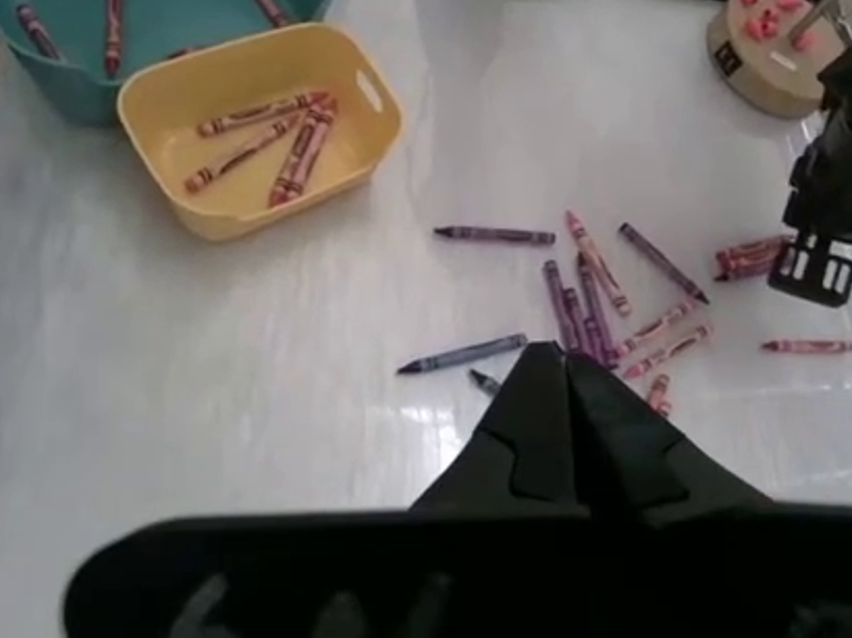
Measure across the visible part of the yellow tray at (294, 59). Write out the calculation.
Physical size ≈ 16.1 cm
Opposite edges: (150, 169), (379, 75)
Size in pixels = √((379 - 150)² + (169 - 75)²) = 248 px
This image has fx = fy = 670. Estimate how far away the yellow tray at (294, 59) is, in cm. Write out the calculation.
Depth = focal length · physical size / size in pixels = 670 · 16.1 / 248 = 43.5 cm
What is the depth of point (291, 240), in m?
0.453
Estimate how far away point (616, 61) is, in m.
0.645
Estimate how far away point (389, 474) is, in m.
0.407
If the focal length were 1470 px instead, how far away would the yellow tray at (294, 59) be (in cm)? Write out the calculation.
Depth = focal length · physical size / size in pixels = 1470 · 16.1 / 248 = 95.4 cm
